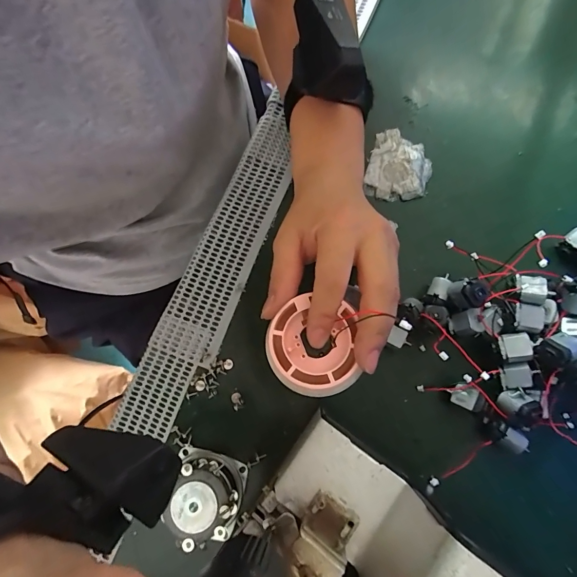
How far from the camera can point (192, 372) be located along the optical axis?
11.27 inches

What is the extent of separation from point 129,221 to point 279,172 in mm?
133

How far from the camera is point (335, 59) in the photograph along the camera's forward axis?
8.50 inches

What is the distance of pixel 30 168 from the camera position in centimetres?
18.2

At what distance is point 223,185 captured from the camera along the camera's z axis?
36.0cm

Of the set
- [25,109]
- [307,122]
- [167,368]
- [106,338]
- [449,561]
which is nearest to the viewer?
[449,561]

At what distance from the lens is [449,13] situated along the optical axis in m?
0.471

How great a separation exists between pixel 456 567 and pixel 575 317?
0.210 metres

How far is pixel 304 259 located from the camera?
0.227 meters

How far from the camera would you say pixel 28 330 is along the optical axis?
2.707 feet

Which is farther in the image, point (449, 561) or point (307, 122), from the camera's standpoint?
point (307, 122)

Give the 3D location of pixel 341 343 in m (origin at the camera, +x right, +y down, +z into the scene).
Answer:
(0.031, 0.033, 0.211)

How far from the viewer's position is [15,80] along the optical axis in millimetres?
167

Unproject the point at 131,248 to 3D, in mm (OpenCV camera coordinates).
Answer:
(-150, -38, 341)

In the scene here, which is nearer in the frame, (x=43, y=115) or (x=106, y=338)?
(x=43, y=115)

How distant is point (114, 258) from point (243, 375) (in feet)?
0.536

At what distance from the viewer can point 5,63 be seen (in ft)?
0.526

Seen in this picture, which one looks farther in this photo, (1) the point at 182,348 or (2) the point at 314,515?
(1) the point at 182,348

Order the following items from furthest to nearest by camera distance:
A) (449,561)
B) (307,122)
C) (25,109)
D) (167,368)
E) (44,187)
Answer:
1. (167,368)
2. (307,122)
3. (44,187)
4. (25,109)
5. (449,561)

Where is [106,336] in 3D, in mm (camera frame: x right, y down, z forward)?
(-228, 60, 449)

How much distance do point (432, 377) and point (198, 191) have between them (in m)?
0.261

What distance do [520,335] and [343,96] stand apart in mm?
208

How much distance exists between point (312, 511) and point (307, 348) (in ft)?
0.278
